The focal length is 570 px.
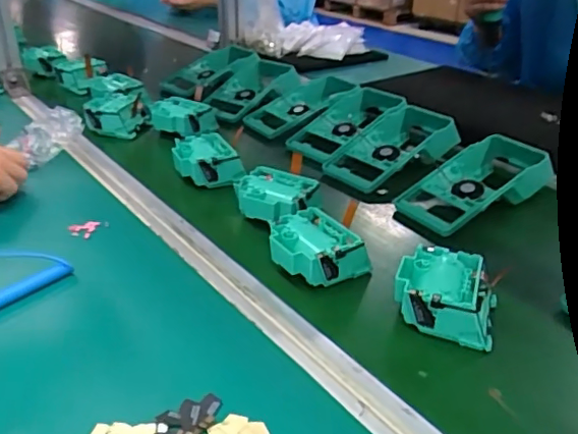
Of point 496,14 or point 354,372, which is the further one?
point 496,14

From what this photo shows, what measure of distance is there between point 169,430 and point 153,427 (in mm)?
10

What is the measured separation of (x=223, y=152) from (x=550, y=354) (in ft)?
1.34

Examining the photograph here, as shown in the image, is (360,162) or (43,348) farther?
(360,162)

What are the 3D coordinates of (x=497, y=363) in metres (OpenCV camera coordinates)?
(0.158, 0.111, 0.432)

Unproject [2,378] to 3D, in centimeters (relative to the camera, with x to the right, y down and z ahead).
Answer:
(-21.2, 11.9, 42.0)

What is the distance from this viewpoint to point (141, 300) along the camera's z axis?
490 millimetres

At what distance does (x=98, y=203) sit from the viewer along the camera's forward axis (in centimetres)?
63.2

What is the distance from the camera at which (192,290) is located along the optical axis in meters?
0.49

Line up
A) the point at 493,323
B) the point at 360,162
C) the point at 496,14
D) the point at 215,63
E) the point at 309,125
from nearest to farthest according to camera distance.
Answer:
the point at 493,323 → the point at 360,162 → the point at 309,125 → the point at 496,14 → the point at 215,63

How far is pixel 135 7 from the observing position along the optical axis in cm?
195.3

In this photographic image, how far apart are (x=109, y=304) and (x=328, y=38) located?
3.070ft

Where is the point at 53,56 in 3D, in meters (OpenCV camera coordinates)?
(-0.445, -0.303, 1.075)

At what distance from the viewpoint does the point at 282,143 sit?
31.62 inches

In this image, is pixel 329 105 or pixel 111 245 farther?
pixel 329 105

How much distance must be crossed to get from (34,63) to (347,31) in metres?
0.66

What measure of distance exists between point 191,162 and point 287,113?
10.42 inches

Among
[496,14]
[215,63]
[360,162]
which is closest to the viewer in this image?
[360,162]

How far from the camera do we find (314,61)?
4.071ft

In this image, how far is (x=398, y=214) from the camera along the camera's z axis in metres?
0.64

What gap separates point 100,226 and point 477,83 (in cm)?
75.2

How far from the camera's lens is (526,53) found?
989 mm

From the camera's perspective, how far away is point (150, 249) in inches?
21.76
